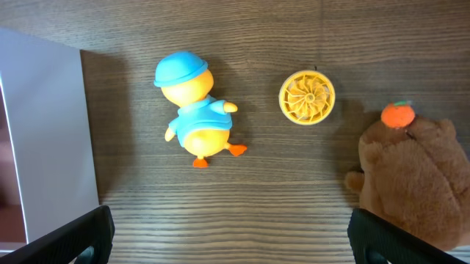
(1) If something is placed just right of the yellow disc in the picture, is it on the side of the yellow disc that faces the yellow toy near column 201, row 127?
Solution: no
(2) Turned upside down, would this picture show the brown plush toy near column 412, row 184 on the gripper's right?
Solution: no
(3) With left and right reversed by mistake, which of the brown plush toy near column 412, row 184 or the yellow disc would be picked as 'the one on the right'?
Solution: the yellow disc
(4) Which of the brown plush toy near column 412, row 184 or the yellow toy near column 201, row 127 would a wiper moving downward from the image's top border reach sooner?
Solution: the yellow toy
